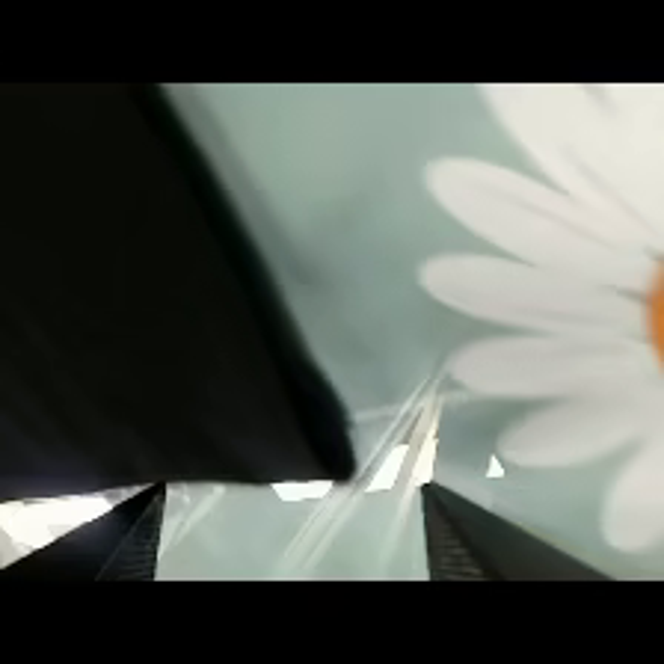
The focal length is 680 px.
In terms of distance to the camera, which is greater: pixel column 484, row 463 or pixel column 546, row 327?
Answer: pixel column 484, row 463
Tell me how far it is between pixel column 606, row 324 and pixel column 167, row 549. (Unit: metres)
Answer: around 0.226 m
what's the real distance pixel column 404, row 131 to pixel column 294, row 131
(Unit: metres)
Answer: around 0.027 m
